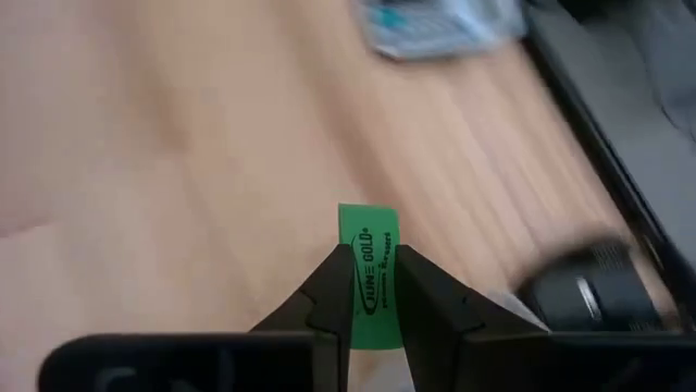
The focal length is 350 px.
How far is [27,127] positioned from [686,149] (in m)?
0.670

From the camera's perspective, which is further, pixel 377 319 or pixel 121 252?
pixel 121 252

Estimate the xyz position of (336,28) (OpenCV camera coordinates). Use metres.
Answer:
(-0.010, -0.163, 0.335)

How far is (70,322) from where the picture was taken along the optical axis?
0.205m

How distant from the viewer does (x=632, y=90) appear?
43.9 centimetres

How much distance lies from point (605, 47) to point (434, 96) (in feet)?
0.922

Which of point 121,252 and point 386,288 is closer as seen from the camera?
point 386,288

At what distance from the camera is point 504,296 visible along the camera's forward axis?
0.307m

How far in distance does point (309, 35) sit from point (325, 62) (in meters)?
0.031

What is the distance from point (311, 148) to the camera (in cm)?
28.9

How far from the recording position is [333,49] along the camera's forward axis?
0.327m

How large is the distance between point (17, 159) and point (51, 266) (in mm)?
73

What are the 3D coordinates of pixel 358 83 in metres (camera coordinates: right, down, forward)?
(0.011, -0.107, 0.324)

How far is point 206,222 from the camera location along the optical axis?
9.68 inches

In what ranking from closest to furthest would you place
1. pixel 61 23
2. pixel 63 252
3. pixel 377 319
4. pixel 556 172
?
pixel 377 319 → pixel 63 252 → pixel 61 23 → pixel 556 172

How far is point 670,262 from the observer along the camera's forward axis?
371mm

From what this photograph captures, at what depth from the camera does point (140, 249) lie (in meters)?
0.228

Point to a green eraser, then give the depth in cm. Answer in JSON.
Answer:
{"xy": [368, 271], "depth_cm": 10.6}
